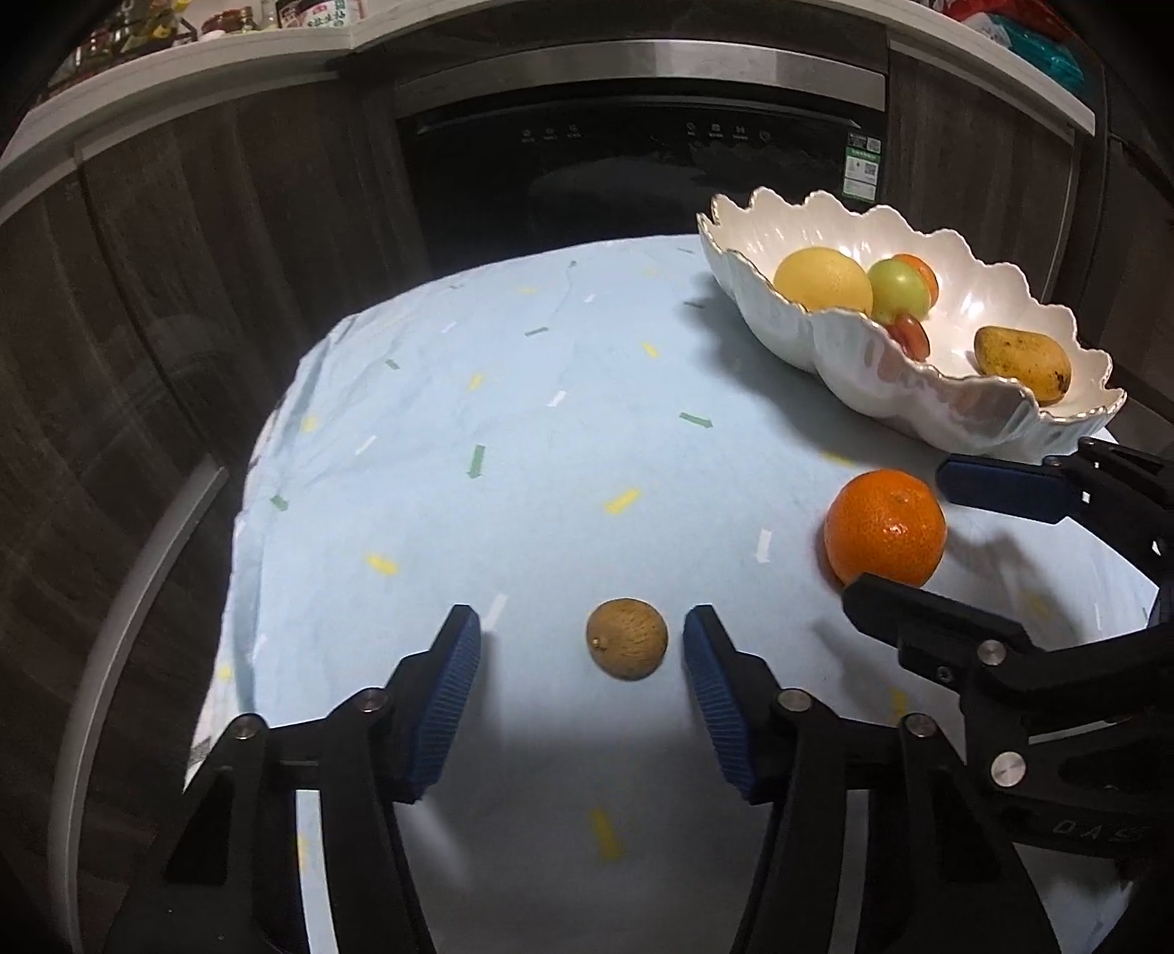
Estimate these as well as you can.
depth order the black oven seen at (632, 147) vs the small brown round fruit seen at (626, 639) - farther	black oven
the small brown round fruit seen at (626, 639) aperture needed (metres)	0.023
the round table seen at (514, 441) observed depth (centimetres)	19.4
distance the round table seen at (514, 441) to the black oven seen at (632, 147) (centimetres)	43.5
